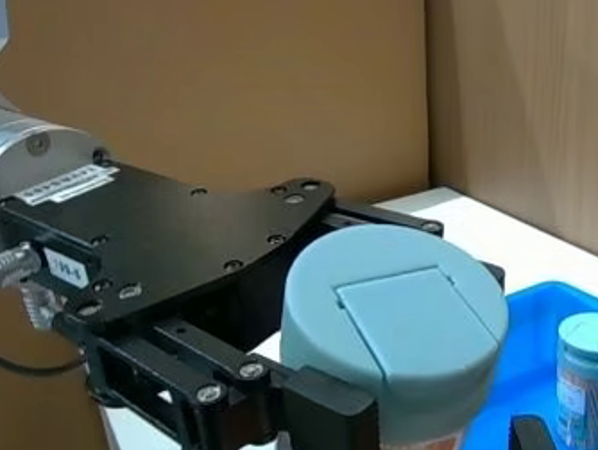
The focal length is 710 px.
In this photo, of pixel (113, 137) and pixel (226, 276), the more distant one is pixel (113, 137).
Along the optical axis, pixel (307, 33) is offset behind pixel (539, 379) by 0.276 meters.
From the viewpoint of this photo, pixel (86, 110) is 0.724 meters away.
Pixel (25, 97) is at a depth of 0.697 meters.
